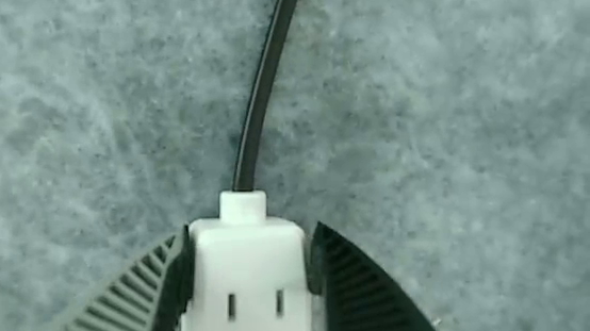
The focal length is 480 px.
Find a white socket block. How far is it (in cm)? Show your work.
Position in the image: (245, 325)
Endpoints: (191, 303), (310, 303)
Apparent size = 310 - 191 = 119 px
Physical size ≈ 2.9 cm
Distance from the camera = focal length * physical size / apparent size = 480 * 2.9 / 119 = 11.7 cm
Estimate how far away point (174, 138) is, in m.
0.12
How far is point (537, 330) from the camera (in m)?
0.16
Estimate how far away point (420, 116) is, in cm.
13.6
